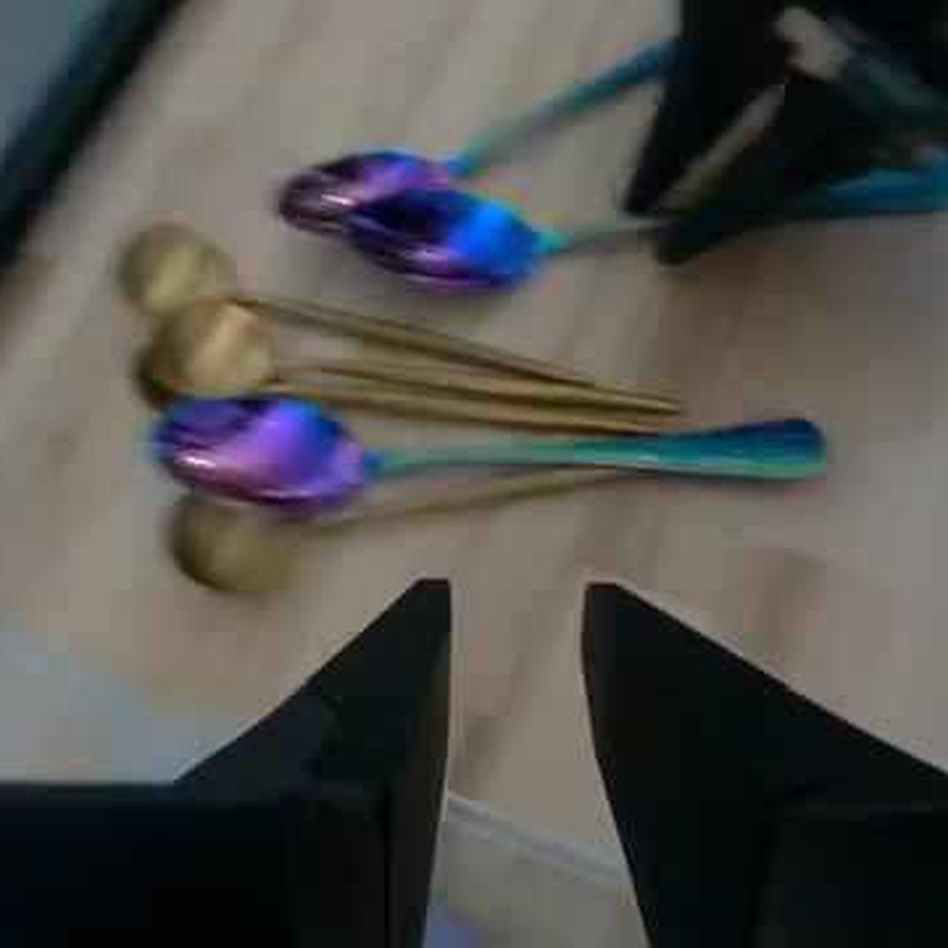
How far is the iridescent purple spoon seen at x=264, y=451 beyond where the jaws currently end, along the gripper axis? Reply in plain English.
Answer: Roughly 0.155 metres ahead of the tips.
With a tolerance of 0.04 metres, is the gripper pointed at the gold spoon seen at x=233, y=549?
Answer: no
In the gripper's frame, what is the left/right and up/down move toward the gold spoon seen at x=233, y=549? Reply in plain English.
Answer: The gripper should go 0.079 metres left and 0.054 metres down.
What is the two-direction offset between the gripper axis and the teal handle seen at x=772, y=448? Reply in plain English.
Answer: Move 0.084 metres right and 0.021 metres down.
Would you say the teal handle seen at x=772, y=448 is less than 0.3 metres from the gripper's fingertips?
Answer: yes
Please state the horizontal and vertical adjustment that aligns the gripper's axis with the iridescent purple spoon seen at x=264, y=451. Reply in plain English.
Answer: It's 0.069 metres left and 0.026 metres down.
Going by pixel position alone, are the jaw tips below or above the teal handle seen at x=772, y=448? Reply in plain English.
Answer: In the photo, the jaw tips are below the teal handle seen at x=772, y=448.
